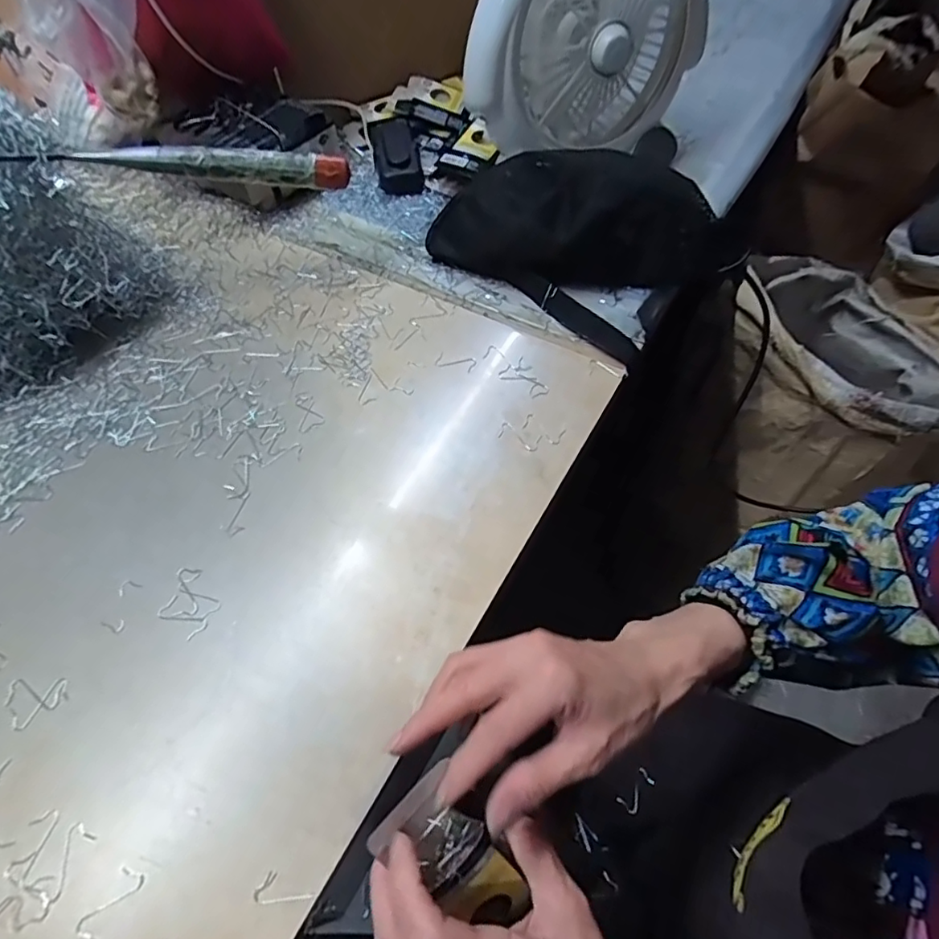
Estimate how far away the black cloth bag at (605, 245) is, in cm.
51.5
